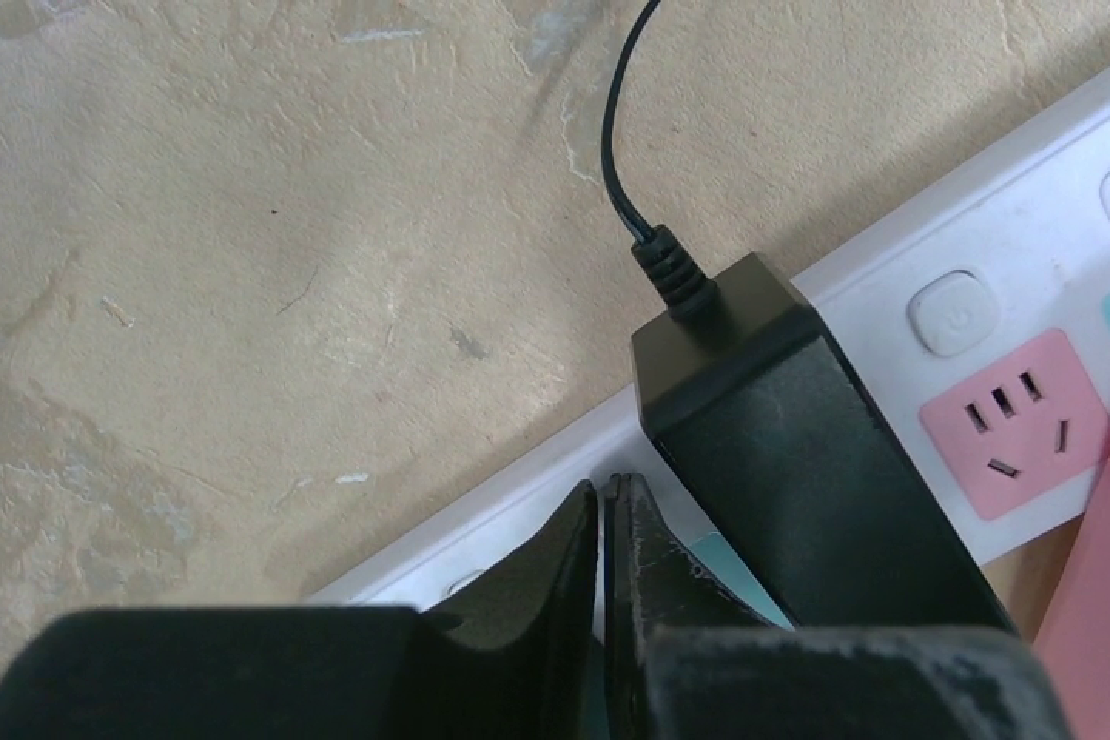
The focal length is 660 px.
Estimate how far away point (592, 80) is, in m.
0.150
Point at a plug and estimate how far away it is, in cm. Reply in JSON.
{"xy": [765, 427], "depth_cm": 9.1}
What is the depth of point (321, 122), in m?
0.155
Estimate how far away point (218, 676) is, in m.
0.031
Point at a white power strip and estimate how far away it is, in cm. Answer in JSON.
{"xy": [1056, 239], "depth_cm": 12.8}
